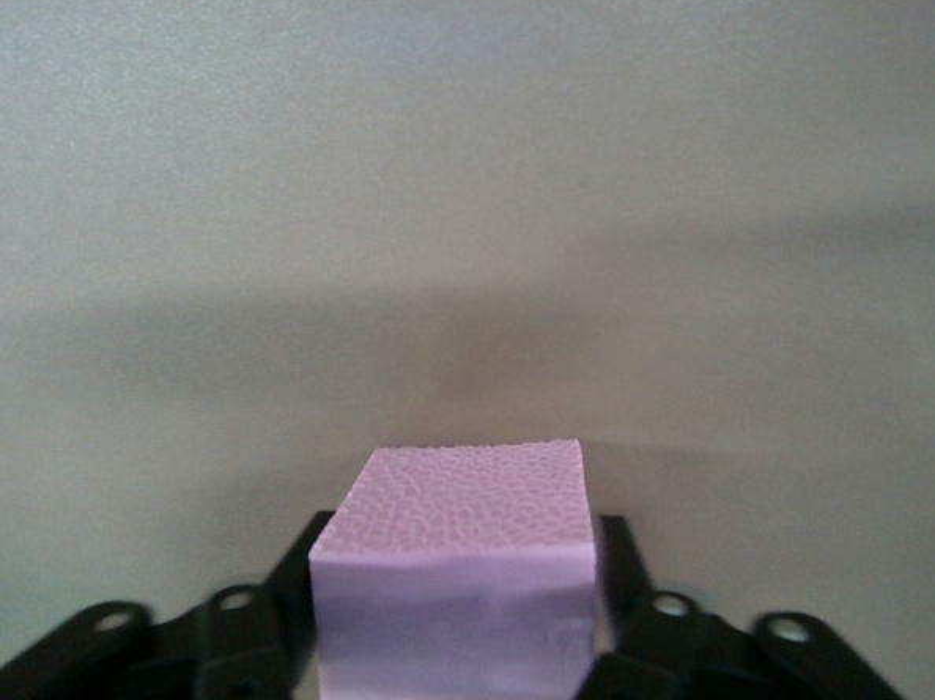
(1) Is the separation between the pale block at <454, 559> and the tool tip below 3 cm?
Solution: no
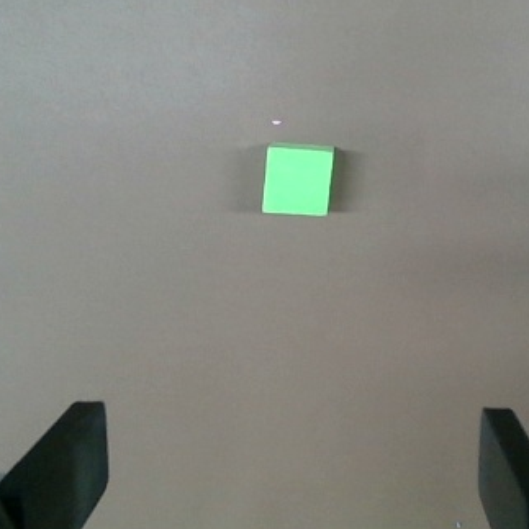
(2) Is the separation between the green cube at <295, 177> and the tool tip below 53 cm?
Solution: yes
